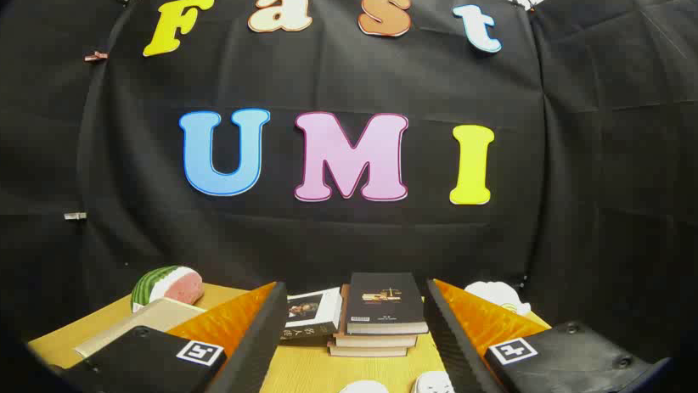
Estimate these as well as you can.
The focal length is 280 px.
Prompt: what depth is pixel (301, 36) at
In inches, please. Just the number.
Response: 32.8

Prompt: Along the viewing direction, how far away is pixel (179, 70), in inches? Just the number.
Response: 32.3

Prompt: Is pixel (206, 141) nearer than 16 in to the camera or not? (Y/N)
Response: N

Prompt: Estimate the camera's range to pixel (443, 19). In inches, please. Just the number.
Response: 33.7

Prompt: Which is nearer in depth, pixel (347, 53) or pixel (507, 263)?
Response: pixel (347, 53)

Prompt: Looking at this photo, what's the depth of pixel (570, 239), in inches? Just the number.
Response: 32.9

